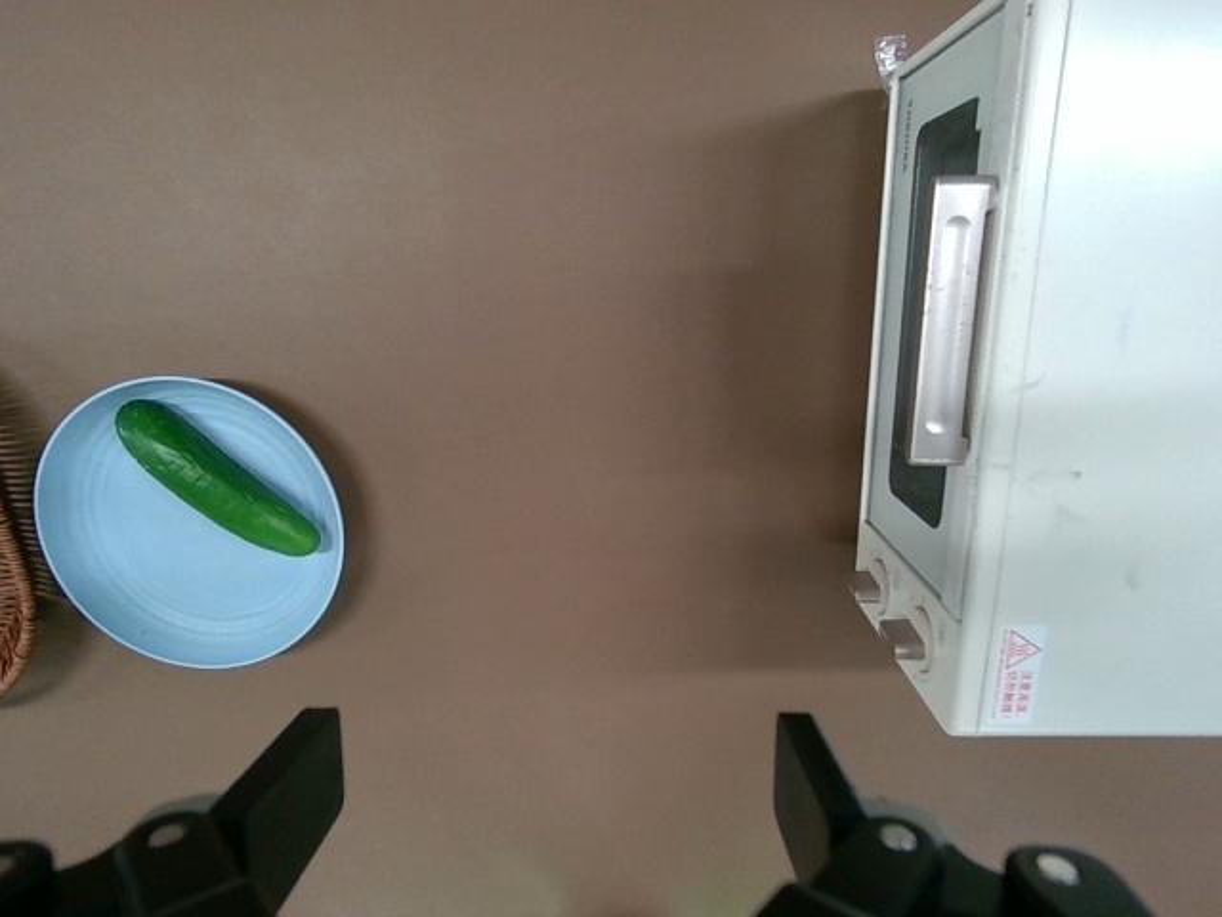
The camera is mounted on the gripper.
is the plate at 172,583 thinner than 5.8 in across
no
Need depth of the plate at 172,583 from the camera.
about 56.6 cm
